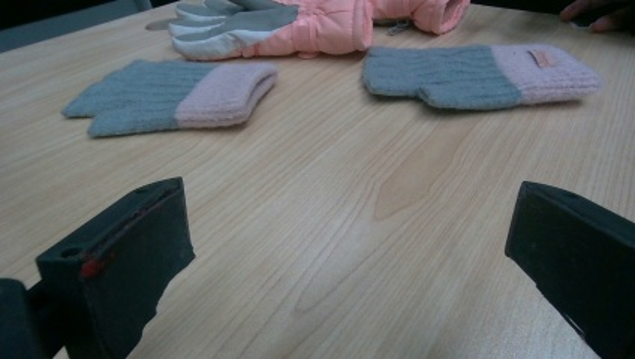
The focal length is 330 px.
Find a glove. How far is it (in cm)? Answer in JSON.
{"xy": [168, 94], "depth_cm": 24.9}
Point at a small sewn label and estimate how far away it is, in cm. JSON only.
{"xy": [545, 60], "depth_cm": 24.7}
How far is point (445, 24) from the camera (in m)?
0.33
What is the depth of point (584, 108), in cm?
22.4
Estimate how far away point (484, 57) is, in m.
0.26
